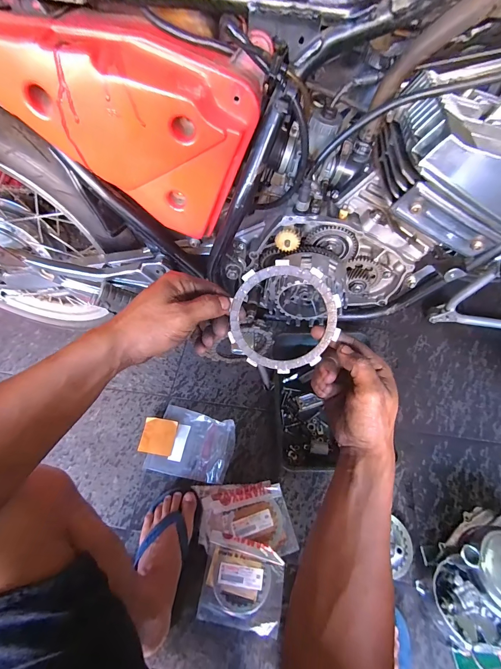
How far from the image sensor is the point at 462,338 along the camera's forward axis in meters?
0.86

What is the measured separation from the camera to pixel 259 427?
2.486 feet

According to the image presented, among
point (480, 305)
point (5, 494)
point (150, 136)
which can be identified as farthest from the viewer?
point (480, 305)

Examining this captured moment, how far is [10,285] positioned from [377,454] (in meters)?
0.69

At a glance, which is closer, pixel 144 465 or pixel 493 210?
pixel 493 210

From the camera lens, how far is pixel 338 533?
1.003 feet

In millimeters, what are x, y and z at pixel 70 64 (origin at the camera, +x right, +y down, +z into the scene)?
(-159, -238, 270)

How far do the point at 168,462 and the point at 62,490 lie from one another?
0.41m

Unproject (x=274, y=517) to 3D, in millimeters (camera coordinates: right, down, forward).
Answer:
(50, 384, 642)

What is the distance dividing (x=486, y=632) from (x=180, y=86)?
0.88 meters

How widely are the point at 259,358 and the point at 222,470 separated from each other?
0.43 metres

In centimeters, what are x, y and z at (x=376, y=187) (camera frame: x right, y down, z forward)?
(15.8, -18.5, 38.5)

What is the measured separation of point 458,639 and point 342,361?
21.96 inches

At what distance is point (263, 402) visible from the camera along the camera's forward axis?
786 millimetres

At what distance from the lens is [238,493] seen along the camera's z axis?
66.6cm

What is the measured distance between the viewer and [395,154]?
35.6 centimetres

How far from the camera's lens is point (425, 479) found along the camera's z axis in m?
0.68

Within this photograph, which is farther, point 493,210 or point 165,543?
point 165,543

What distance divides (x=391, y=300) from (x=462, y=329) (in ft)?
1.65

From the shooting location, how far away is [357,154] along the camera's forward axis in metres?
0.38

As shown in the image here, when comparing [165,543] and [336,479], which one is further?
[165,543]

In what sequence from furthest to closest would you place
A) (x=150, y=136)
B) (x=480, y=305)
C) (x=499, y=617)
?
(x=480, y=305) > (x=499, y=617) > (x=150, y=136)

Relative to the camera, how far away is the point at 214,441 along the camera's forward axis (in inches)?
27.66
